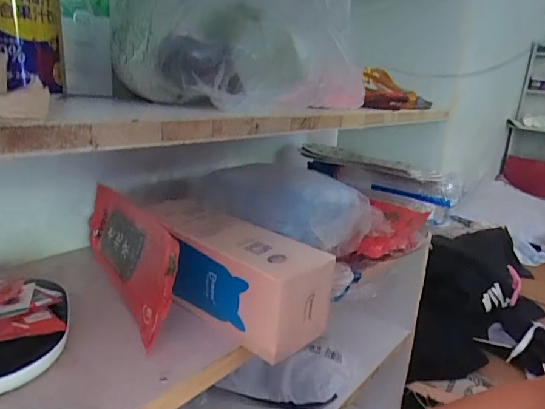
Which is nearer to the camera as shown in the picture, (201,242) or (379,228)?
(201,242)

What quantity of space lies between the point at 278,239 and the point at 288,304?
0.083 metres

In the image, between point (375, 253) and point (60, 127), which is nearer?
point (60, 127)

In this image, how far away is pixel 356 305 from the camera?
807 mm

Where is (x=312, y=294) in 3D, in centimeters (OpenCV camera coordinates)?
(3.5, 7.7, 36.5)

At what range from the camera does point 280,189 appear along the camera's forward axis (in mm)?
462

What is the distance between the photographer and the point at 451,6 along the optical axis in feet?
2.436

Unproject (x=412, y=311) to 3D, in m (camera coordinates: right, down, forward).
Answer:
(0.266, 0.203, 0.802)

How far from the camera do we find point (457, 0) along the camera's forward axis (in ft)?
2.461

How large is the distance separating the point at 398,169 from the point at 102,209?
0.430 metres

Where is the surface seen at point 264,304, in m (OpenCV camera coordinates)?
(-0.006, 0.083, 0.351)

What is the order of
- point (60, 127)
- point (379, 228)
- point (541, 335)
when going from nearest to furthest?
point (60, 127), point (379, 228), point (541, 335)

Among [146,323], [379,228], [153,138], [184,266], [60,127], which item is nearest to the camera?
[60,127]

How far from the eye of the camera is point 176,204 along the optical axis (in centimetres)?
49.9

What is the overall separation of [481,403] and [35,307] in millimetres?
395

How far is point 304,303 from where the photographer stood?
0.360 metres

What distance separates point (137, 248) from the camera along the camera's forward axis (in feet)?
1.441

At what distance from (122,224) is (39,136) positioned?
30.1 cm

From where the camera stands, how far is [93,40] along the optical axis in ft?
1.374

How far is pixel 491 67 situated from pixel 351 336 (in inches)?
87.09

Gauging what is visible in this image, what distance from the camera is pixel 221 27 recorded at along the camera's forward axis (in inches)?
14.51

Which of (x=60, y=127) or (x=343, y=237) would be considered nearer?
(x=60, y=127)

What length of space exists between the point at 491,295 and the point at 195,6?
99.1 centimetres
